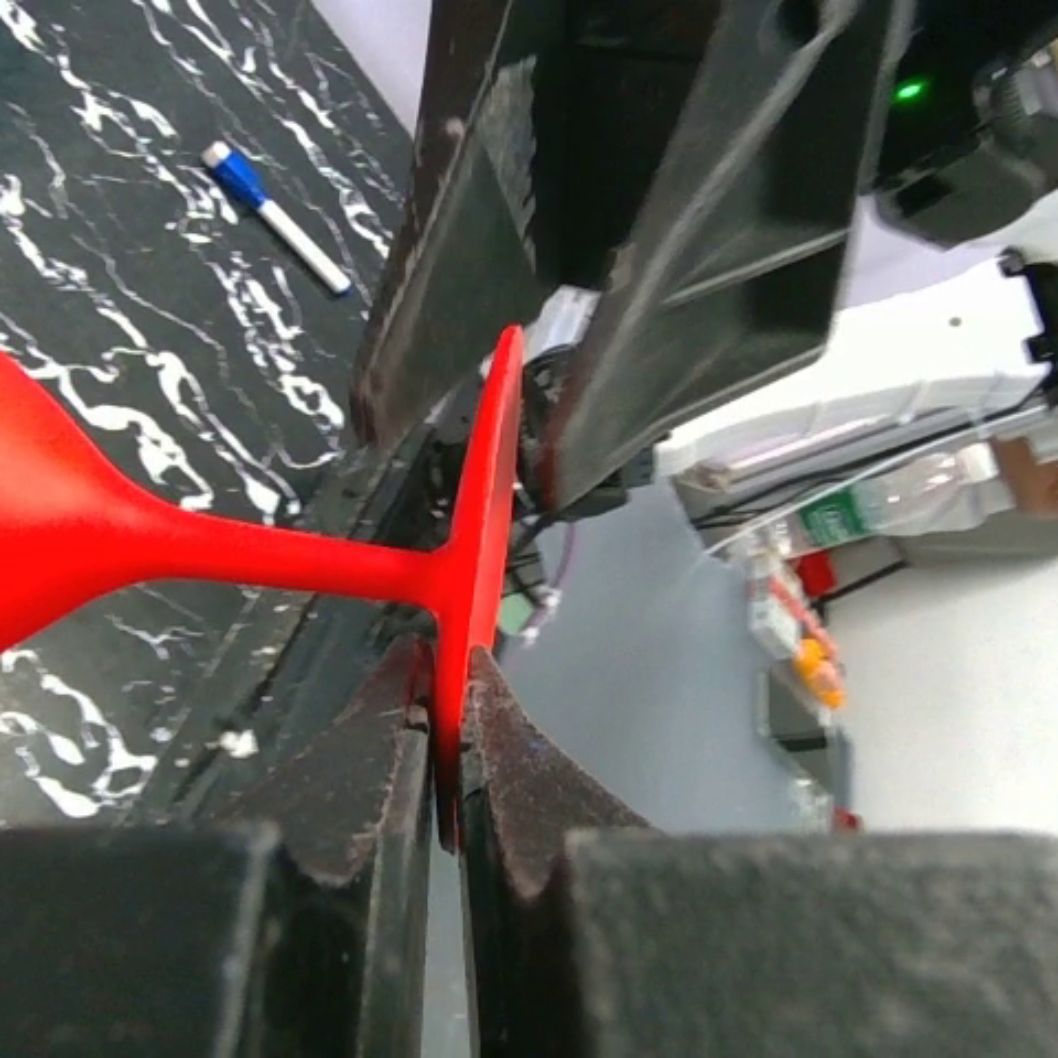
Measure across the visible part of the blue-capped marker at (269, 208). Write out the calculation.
True size ≈ 11.0 cm
Edges: (208, 148), (349, 288)
Size in pixels = √((349 − 208)² + (288 − 148)²) = 199 px
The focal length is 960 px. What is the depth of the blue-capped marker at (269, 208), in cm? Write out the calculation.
Depth = focal length × true size / size in pixels = 960 × 11.0 / 199 = 53.1 cm
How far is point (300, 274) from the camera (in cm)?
55.9
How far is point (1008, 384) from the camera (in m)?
0.48
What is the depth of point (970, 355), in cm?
47.8
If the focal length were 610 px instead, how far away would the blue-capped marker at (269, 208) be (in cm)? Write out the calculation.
Depth = focal length × true size / size in pixels = 610 × 11.0 / 199 = 33.7 cm
